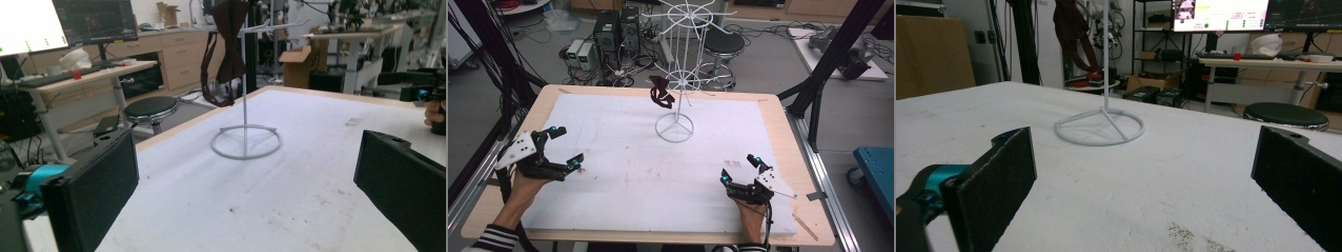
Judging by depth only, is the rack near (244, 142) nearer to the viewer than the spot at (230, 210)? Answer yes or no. no
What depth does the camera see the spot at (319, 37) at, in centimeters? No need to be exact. about 196 cm
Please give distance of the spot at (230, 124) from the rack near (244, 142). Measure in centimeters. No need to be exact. about 11 cm
